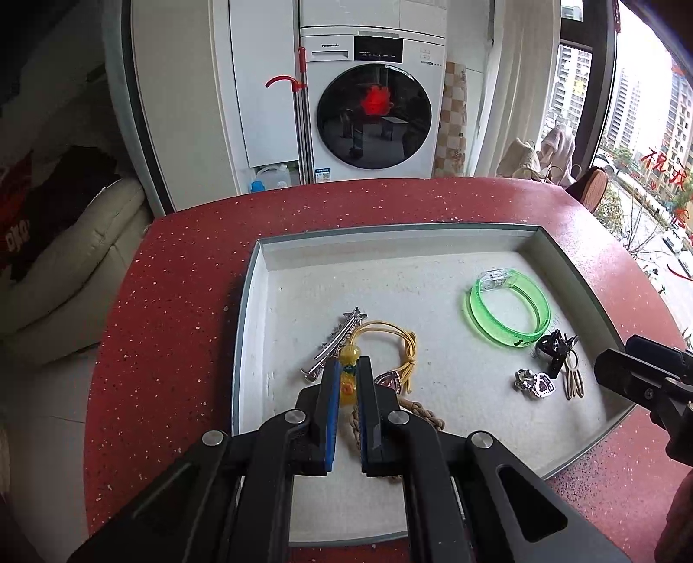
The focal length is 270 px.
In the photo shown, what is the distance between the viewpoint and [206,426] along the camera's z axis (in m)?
0.145

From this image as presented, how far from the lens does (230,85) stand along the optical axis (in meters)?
0.698

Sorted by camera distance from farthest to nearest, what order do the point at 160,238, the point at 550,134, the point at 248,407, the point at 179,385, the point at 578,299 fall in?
the point at 550,134 → the point at 160,238 → the point at 578,299 → the point at 179,385 → the point at 248,407

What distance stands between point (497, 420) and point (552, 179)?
93.1 centimetres

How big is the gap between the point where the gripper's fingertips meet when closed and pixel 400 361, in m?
0.056

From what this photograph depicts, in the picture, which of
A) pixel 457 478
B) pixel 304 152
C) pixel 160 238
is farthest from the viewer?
pixel 304 152

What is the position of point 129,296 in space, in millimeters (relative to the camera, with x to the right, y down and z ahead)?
(-240, 0, 219)

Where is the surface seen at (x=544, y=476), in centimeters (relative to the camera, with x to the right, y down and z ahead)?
(13.0, 12.0, 11.1)

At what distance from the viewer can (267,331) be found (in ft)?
0.626

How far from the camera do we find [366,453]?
0.211 ft

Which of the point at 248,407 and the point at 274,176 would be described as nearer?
the point at 248,407

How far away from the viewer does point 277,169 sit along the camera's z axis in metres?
1.074

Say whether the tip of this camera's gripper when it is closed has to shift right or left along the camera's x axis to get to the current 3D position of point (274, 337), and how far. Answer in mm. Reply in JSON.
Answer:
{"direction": "left", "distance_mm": 54}

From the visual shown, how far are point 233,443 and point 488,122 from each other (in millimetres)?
1356

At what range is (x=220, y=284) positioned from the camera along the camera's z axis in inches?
8.95

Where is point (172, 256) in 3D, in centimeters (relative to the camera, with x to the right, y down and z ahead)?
(-20.6, -4.7, 25.9)

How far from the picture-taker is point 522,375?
6.10 inches

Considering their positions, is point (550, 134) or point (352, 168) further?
point (352, 168)

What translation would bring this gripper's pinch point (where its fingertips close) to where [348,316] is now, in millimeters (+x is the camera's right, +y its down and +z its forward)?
(0, -20, 60)

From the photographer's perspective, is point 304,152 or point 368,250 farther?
point 304,152

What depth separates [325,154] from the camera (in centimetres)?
103.3

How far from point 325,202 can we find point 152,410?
28.6 cm

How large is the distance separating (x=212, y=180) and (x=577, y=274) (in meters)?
0.945

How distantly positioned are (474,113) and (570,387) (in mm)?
1458

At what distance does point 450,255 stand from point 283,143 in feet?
3.393

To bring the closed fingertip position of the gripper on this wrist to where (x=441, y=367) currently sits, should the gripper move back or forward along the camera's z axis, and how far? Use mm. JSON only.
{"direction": "forward", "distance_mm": 39}

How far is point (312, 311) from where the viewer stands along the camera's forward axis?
0.665 ft
